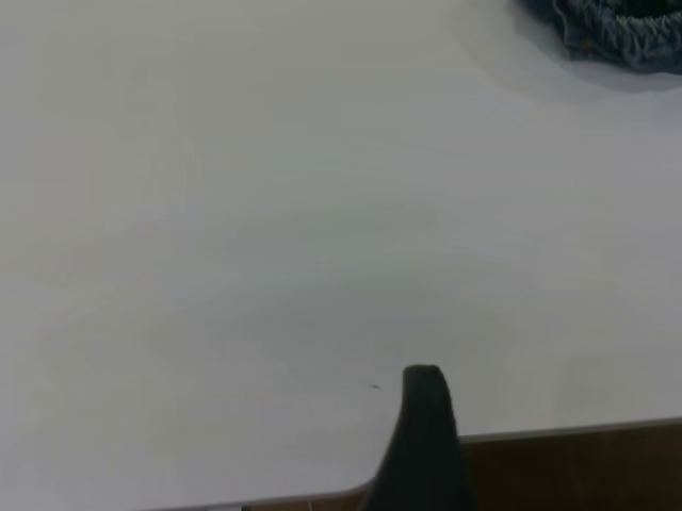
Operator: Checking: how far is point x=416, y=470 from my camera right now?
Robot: 90mm
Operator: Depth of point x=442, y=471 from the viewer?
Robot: 90mm
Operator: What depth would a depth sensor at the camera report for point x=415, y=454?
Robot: 94mm
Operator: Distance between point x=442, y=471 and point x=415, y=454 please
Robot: 5mm
